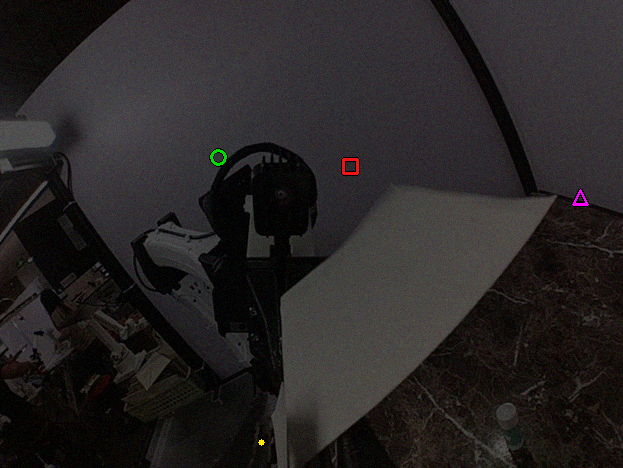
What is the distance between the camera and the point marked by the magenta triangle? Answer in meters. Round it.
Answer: 0.59 m
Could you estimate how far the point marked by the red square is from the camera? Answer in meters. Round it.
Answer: 0.73 m
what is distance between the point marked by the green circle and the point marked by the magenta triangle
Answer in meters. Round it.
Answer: 0.84 m
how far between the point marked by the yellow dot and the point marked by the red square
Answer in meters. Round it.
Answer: 0.70 m
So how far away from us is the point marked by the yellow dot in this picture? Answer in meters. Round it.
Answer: 0.07 m
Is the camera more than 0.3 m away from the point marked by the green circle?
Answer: yes
